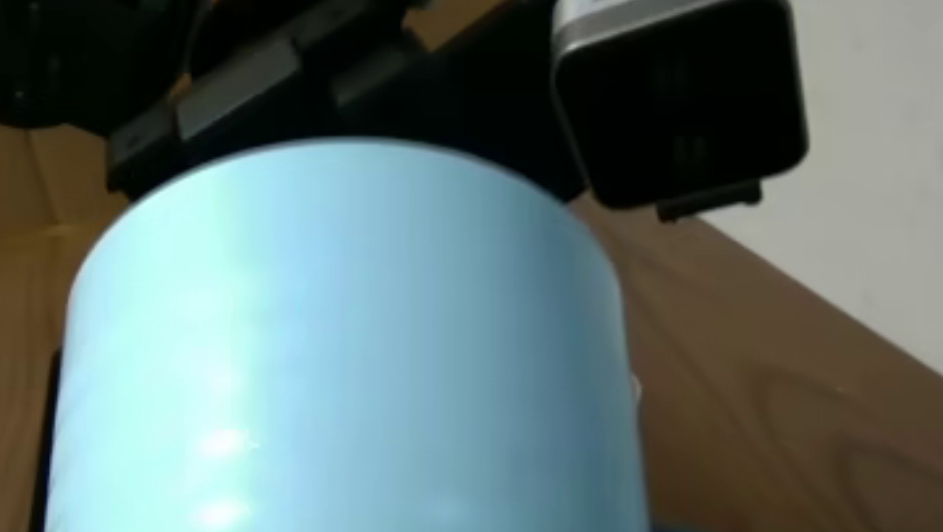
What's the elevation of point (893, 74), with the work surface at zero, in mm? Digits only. 172
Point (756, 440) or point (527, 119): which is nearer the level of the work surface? point (756, 440)
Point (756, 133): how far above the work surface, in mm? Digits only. 291
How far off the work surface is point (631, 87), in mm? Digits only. 302
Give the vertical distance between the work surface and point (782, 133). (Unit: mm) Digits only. 291
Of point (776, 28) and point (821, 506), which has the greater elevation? point (776, 28)
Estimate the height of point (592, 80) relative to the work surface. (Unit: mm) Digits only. 304
